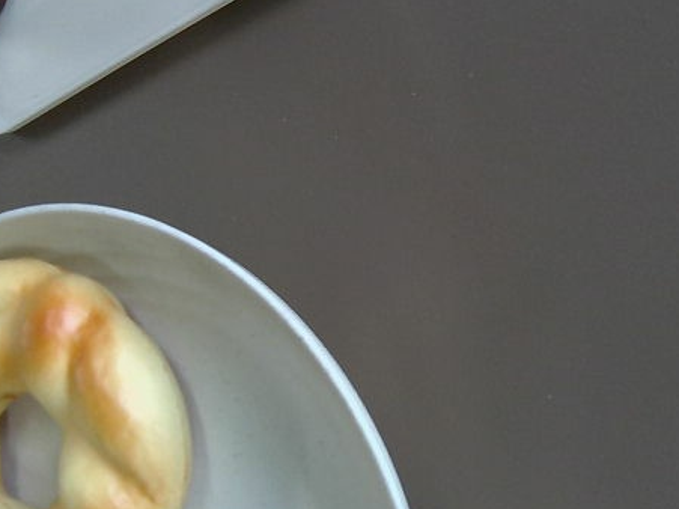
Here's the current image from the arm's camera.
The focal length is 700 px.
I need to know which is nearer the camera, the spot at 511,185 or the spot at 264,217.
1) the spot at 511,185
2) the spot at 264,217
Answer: 1)
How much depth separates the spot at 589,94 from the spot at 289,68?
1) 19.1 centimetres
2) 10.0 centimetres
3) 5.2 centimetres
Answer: 3)
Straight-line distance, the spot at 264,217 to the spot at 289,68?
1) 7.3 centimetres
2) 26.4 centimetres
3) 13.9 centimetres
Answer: 1)
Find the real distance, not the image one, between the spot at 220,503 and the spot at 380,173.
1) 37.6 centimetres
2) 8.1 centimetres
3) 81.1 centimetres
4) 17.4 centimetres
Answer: 4)
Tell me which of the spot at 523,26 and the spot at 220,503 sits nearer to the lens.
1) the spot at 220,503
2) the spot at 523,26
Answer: 1)
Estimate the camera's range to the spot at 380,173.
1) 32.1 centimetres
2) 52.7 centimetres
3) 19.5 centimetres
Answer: 1)
